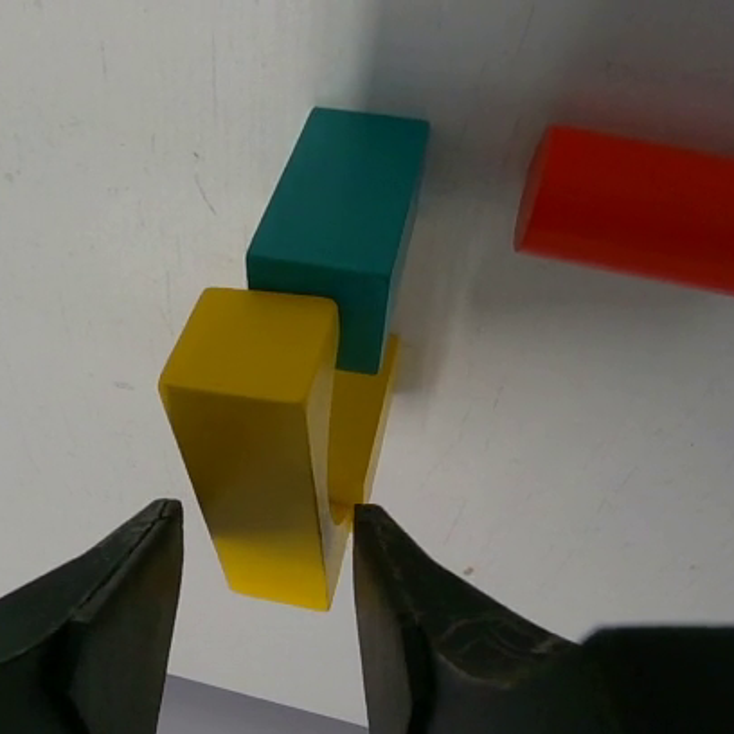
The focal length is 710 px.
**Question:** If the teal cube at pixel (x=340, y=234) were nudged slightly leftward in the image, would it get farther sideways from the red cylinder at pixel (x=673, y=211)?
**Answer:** Yes

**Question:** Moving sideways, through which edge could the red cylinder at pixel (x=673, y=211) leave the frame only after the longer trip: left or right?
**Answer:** Left

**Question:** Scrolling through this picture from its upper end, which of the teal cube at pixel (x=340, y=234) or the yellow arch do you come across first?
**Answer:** The teal cube

